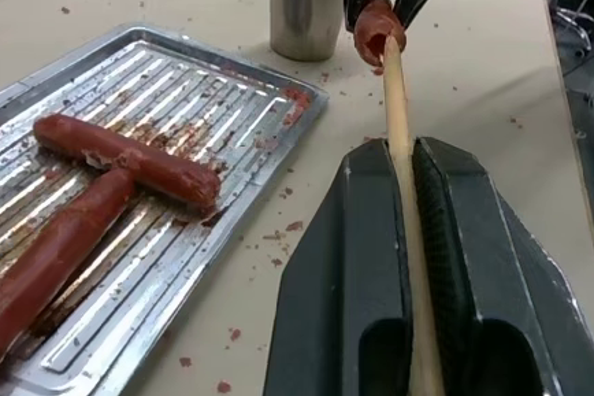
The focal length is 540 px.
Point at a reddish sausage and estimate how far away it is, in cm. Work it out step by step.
Location: (18, 296)
Endpoints: (20, 255), (60, 288)
Span in the image = sqrt((60 - 20)**2 + (288 - 255)**2) = 52 px
True span ~ 1.8 cm
Depth = focal length * true span / span in the image = 540 * 1.8 / 52 = 18.7 cm
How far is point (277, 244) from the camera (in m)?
0.236
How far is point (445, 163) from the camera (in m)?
0.082
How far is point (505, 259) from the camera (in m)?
0.065
